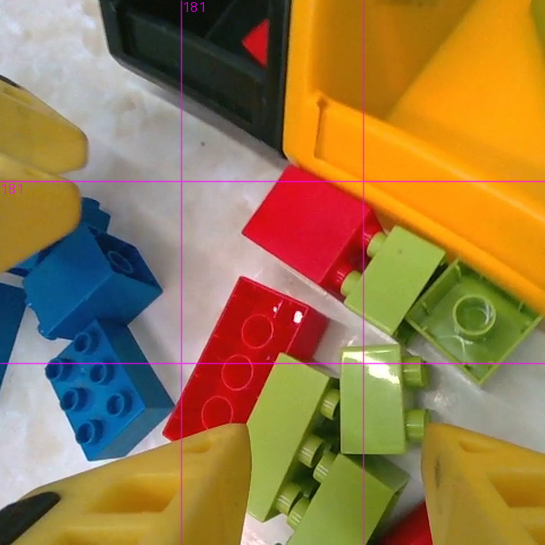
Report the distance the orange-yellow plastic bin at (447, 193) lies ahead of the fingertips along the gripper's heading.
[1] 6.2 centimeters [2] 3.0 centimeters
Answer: 1
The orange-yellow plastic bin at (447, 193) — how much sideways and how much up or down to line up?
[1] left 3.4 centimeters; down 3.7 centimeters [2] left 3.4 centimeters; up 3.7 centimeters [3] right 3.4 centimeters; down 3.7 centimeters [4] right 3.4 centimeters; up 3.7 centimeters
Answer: 4
